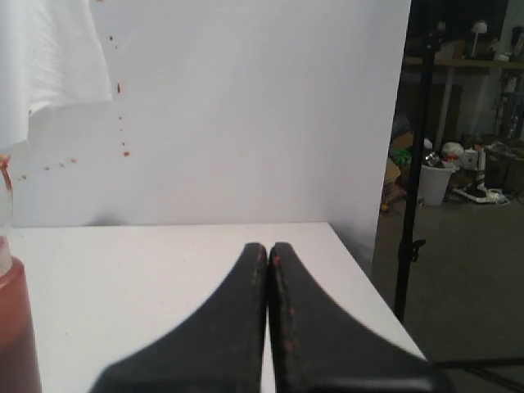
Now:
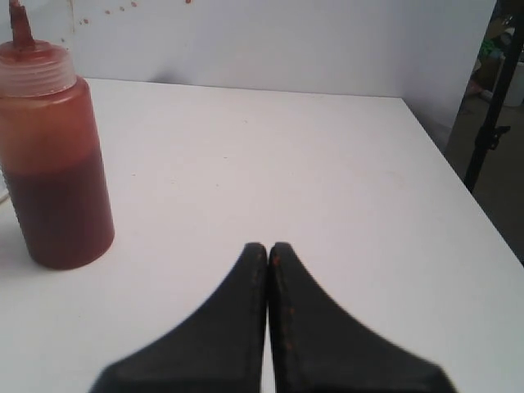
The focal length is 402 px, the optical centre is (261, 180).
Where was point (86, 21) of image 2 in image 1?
[24, 177]
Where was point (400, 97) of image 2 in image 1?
[326, 222]
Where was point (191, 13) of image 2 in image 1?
[128, 164]
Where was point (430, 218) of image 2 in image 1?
hidden
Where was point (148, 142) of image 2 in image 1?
[84, 296]
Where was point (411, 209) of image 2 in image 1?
hidden
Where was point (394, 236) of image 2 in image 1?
hidden
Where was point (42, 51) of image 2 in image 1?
out of view
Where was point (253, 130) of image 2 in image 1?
[191, 270]
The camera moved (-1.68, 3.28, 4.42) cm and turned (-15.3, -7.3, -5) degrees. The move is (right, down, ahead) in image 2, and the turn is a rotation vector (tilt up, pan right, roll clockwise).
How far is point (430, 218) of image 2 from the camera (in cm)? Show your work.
In image 1: hidden, so can't triangulate
Estimated depth ~ 41.5 cm
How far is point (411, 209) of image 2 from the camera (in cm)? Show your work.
In image 1: hidden, so can't triangulate
Estimated depth ~ 42.6 cm
